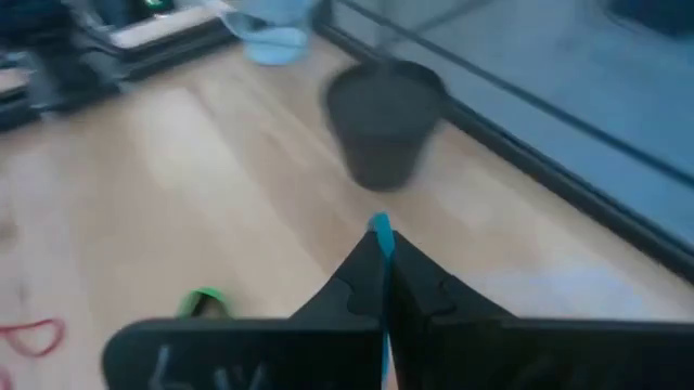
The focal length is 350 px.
<question>What's the depth to point [580, 218]?</question>
<answer>About 13.7 in.</answer>
<question>How much more distant than point [291, 196] is point [595, 91]?</question>
<answer>About 18.1 in.</answer>
<question>Give me the range from the camera to point [425, 268].</question>
<answer>About 3.0 in.</answer>
<question>Which is closer: point [439, 143], point [654, 47]?</question>
<answer>Point [439, 143].</answer>
<question>How far do you reckon point [580, 218] is from point [425, 268]?</question>
<answer>About 13.7 in.</answer>
<question>Please give distance of point [439, 143] from point [654, 47].</question>
<answer>About 25.6 in.</answer>
<question>Report the point-to-point distance between point [595, 91] and point [291, 196].</question>
<answer>About 33.4 in.</answer>
